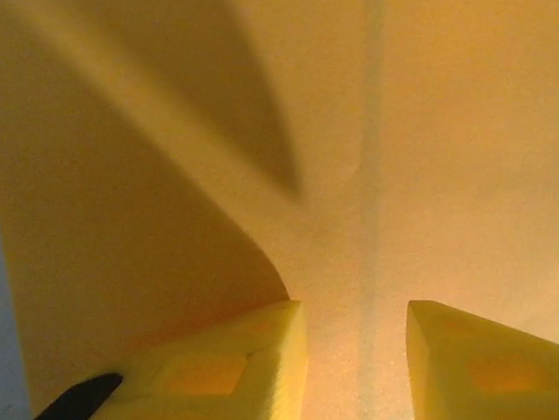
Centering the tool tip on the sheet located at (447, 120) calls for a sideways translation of 2 cm right.
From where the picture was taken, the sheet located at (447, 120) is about 10 cm away.
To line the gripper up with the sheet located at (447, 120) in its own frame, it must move 3 cm up.
